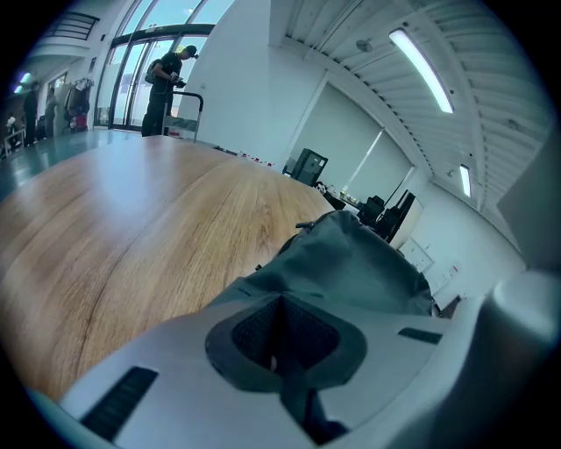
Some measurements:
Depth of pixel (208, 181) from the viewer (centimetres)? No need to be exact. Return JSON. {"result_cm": 30}
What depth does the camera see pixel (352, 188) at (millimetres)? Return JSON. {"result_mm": 3192}
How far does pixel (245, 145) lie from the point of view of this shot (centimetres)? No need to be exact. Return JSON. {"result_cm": 231}
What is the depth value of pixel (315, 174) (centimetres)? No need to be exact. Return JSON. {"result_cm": 224}
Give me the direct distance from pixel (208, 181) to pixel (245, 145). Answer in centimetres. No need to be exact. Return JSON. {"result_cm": 253}
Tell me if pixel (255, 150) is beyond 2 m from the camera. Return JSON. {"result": true}
